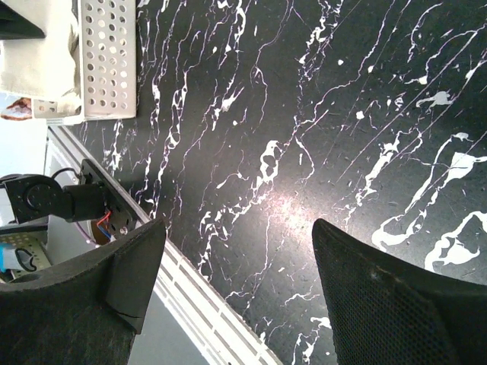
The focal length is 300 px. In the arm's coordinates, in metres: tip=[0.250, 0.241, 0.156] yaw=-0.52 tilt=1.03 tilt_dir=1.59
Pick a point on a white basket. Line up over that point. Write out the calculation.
White basket: at (107, 20)
Where the gripper would land: (347, 204)
Gap right in the picture ~ -0.310 m
Gap up in the picture ~ 0.234 m
Picture right, in the arm's axes = (cos(yaw), sin(yaw)) = (cos(-0.52), sin(-0.52)) = (0.868, -0.497)
Picture up, in the arm's axes = (-sin(yaw), cos(yaw)) = (0.497, 0.868)
Move = gap right * picture right + gap up * picture up = -0.310 * (0.868, -0.497) + 0.234 * (0.497, 0.868) = (-0.153, 0.357) m
Goal = tip + move = (0.250, 0.241) + (-0.153, 0.357) = (0.097, 0.598) m
Distance to move = sqrt((-0.153)**2 + 0.357**2) = 0.388 m
Lined up before the move (within 0.02 m)? 0.388 >= 0.02, so no
